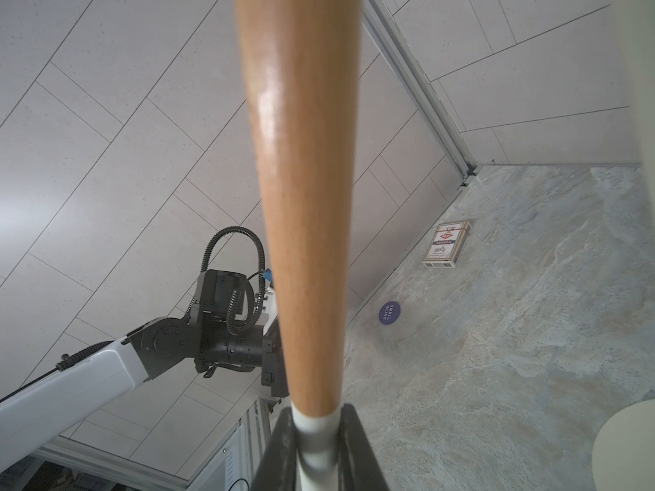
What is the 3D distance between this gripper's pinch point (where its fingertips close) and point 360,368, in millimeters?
463

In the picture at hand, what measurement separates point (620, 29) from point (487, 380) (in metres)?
0.393

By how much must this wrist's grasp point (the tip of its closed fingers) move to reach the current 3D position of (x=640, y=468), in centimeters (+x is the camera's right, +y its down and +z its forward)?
(26.5, 11.8, 14.1)

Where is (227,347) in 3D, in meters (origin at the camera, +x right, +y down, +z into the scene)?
(-0.145, 0.138, 0.384)

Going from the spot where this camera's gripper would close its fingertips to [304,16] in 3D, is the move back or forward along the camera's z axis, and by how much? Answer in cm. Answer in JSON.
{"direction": "back", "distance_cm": 5.6}

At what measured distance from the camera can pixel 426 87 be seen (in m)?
0.583

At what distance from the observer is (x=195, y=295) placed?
1.362ft

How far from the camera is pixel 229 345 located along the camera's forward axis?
0.385 metres

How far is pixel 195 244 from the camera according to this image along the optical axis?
1.842 ft

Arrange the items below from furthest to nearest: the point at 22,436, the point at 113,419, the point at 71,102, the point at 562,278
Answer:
the point at 113,419
the point at 71,102
the point at 562,278
the point at 22,436

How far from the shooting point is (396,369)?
0.461 metres

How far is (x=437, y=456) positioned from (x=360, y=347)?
233 mm

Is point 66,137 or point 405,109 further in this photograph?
point 405,109

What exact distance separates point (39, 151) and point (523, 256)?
805 millimetres

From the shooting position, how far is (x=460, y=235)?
53.9 cm

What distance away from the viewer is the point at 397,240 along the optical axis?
0.687 m

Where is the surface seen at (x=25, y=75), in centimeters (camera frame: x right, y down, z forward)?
(-48.1, -25.3, 43.1)

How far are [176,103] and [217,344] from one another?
1.341 ft

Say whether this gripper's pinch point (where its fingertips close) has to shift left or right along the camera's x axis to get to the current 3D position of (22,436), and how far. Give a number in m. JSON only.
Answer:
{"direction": "left", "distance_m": 0.312}

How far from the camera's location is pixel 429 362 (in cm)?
42.9

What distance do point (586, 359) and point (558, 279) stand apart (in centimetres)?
10.5

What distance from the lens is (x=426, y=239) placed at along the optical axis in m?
0.615

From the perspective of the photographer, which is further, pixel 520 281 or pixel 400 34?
pixel 400 34

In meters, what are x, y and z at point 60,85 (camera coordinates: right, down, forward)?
(-0.440, -0.246, 0.447)

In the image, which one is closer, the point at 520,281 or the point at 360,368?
the point at 520,281

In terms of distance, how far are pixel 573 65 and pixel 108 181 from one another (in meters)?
0.728

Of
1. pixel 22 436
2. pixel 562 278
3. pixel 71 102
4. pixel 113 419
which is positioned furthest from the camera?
pixel 113 419
